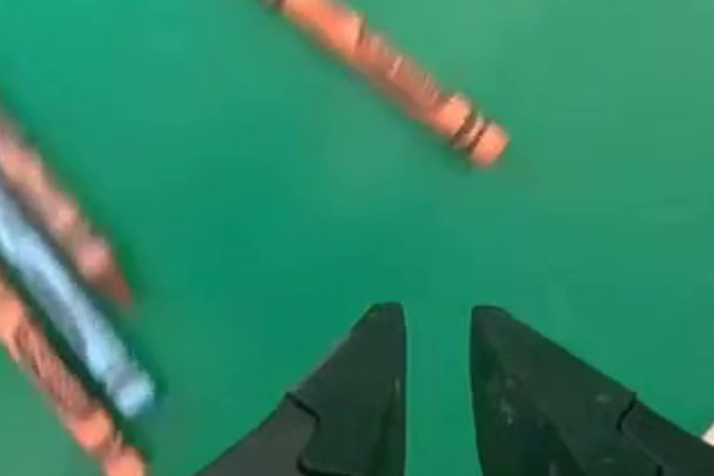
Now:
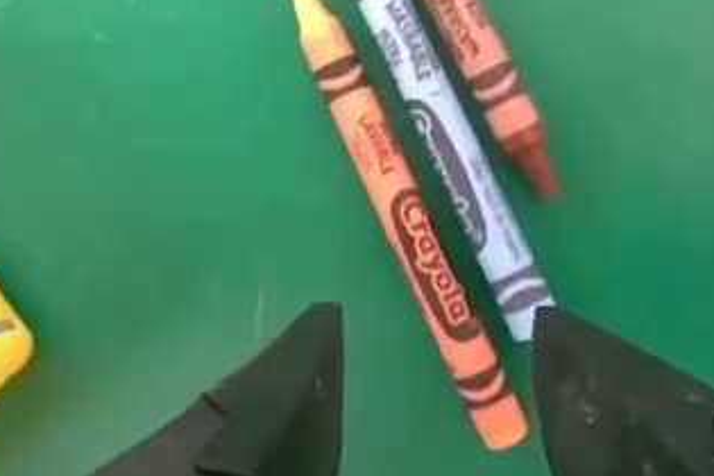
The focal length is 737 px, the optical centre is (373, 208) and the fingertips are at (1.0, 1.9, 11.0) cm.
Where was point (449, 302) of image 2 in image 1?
[70, 394]
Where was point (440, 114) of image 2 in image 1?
[38, 261]
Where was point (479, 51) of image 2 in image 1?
[59, 212]
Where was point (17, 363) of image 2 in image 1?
out of view
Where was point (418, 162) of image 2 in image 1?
[28, 298]
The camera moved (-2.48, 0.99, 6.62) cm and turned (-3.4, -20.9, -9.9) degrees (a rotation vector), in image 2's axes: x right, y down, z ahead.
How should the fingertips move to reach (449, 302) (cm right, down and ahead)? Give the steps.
In image 1: (70, 394)
Lens distortion: small
Corrected for the turn = (70, 394) rotated by (3.4, 20.9, 9.9) degrees = (334, 307)
Disparity in x = 334 - 449 = -115 px
Pixels from centre = 334 - 373 = -39 px
Depth = (focal length * move right - pixels from centre * move ahead) / disparity = (737 * (-2.48) - (-39) * 6.62) / (-115) = (-1827.76 - (-258.18)) / (-115) = -1569.58 / (-115) = 13.6 cm
Right of the camera = (x - centre x) * depth / focal length = (449 - 373) * 13.6 / 737 = 1.4 cm
Down from the camera = (y - centre y) * depth / focal length = (302 - 208) * 13.6 / 737 = 1.7 cm
Offset = (right, down, depth) - fingertips = (1.4, 1.7, 13.6) - (1.0, 1.9, 11.0) = (0.4, -0.2, 2.6) cm
Between the fingers? no
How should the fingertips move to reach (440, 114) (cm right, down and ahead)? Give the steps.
In image 1: (38, 261)
Lens distortion: small
Corrected for the turn = (38, 261) rotated by (3.4, 20.9, 9.9) degrees = (326, 183)
Disparity in x = 326 - 440 = -114 px
Pixels from centre = 326 - 373 = -47 px
Depth = (focal length * move right - pixels from centre * move ahead) / disparity = (737 * (-2.48) - (-47) * 6.62) / (-114) = (-1827.76 - (-311.14)) / (-114) = -1516.62 / (-114) = 13.3 cm
Right of the camera = (x - centre x) * depth / focal length = (440 - 373) * 13.3 / 737 = 1.2 cm
Down from the camera = (y - centre y) * depth / focal length = (114 - 208) * 13.3 / 737 = -1.7 cm
Offset = (right, down, depth) - fingertips = (1.2, -1.7, 13.3) - (1.0, 1.9, 11.0) = (0.2, -3.6, 2.3) cm
Between the fingers? no
